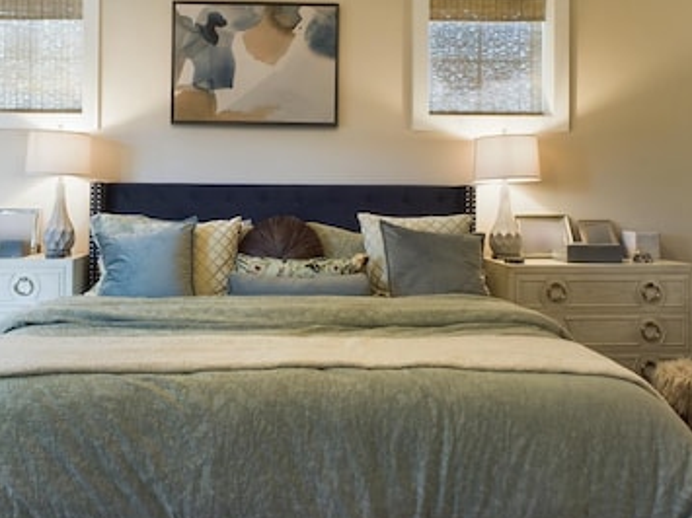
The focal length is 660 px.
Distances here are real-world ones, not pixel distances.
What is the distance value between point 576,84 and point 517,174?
75 cm

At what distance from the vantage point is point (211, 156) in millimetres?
3551

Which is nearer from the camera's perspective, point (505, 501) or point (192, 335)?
point (505, 501)

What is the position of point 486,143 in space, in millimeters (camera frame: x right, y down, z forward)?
(726, -623, 3590)

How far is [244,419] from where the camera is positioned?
1545 mm

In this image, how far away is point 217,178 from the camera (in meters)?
3.56

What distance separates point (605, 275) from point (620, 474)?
1987mm

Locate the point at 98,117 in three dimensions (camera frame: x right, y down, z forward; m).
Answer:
(-1.37, -0.78, 3.43)

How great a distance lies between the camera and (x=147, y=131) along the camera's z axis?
11.5 ft

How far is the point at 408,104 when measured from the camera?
146 inches

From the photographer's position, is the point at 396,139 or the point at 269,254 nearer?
the point at 269,254

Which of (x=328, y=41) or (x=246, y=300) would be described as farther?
(x=328, y=41)

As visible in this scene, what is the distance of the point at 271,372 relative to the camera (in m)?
1.66

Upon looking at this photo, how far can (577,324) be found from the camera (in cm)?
347

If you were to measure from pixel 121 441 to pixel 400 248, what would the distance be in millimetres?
1730

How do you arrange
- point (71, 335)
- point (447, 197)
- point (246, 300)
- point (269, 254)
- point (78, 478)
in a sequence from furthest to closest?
point (447, 197) → point (269, 254) → point (246, 300) → point (71, 335) → point (78, 478)

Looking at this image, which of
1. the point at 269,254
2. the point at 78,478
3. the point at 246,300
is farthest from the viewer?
the point at 269,254

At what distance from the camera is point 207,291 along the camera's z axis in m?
2.94

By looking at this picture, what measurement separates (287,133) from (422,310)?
1.64m

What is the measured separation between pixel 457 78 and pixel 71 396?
2.90m

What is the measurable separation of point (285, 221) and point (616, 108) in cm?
203

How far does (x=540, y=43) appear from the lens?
3.81 m

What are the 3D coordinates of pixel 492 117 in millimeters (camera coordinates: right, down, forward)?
(799, -799, 3778)
